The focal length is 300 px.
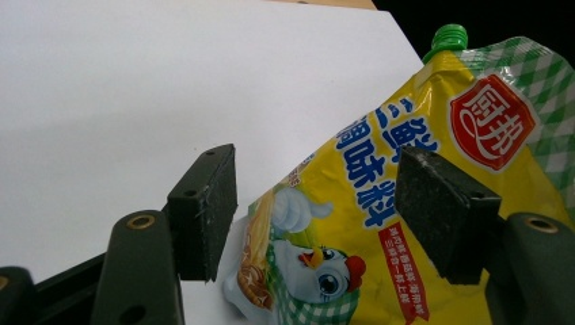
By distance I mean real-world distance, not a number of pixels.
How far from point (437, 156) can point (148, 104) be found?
0.685 feet

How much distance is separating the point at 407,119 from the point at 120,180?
7.06 inches

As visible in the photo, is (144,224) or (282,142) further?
(282,142)

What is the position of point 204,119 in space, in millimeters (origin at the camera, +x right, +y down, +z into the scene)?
(-71, -36, 250)

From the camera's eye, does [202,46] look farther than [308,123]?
No

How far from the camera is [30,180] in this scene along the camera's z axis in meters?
0.17

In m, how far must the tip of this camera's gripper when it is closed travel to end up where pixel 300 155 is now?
0.19

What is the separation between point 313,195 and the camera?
0.537 feet

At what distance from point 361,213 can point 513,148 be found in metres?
0.07

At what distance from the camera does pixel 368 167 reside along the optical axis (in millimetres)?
153

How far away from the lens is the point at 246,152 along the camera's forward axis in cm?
26.1

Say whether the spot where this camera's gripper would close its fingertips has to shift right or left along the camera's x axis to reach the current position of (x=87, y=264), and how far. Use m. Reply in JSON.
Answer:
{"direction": "left", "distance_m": 0.054}

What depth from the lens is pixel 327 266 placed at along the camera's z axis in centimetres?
14.8

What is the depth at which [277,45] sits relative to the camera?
0.35 m

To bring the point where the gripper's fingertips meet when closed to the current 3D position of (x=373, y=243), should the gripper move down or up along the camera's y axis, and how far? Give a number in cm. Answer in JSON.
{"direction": "down", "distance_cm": 3.6}

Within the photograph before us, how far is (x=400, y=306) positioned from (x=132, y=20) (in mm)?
286

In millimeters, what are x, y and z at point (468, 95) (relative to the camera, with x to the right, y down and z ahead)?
(82, -31, 133)

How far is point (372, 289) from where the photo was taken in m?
0.13

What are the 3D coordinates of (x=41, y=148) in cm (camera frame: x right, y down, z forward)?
(-14.8, -0.9, 17.6)

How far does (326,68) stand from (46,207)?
12.90 inches

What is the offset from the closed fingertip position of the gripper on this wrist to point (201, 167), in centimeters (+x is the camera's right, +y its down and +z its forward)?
(-3.6, -0.1, -2.3)

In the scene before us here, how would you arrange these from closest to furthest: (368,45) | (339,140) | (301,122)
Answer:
(339,140)
(301,122)
(368,45)

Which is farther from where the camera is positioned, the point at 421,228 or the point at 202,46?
the point at 202,46

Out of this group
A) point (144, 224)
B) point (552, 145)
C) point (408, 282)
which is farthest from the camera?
point (408, 282)

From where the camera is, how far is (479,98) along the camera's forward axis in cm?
12.8

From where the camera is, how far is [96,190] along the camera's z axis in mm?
183
